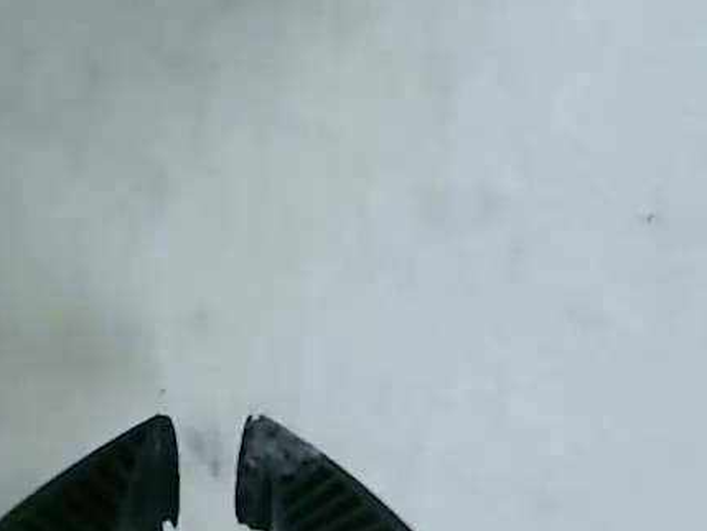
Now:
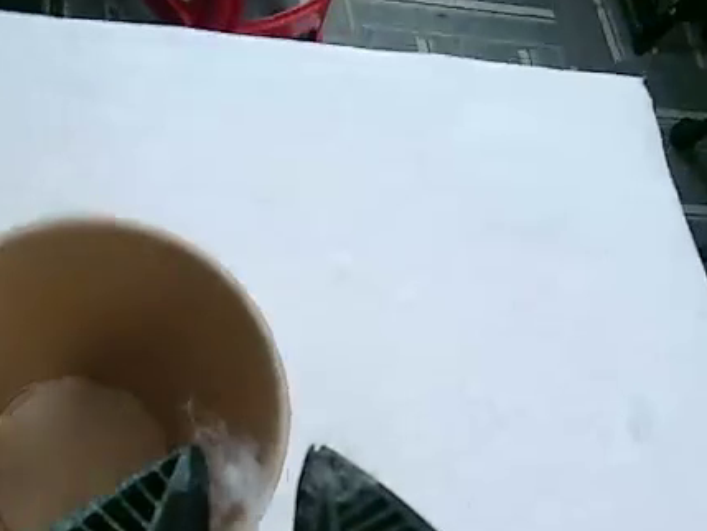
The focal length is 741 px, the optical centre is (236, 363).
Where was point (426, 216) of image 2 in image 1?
out of view
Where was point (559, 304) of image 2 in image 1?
out of view
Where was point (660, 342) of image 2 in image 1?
out of view
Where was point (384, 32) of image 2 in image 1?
out of view
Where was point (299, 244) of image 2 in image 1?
out of view
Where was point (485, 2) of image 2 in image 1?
out of view
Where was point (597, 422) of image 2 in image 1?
out of view
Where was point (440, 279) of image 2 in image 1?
out of view
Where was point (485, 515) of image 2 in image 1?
out of view
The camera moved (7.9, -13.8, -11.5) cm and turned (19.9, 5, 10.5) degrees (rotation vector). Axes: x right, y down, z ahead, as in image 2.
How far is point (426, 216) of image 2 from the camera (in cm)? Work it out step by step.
Match in image 1: out of view, so can't triangulate
Estimated depth ≈ 42.0 cm
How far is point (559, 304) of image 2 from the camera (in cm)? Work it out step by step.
Match in image 1: out of view, so can't triangulate
Estimated depth ≈ 42.3 cm
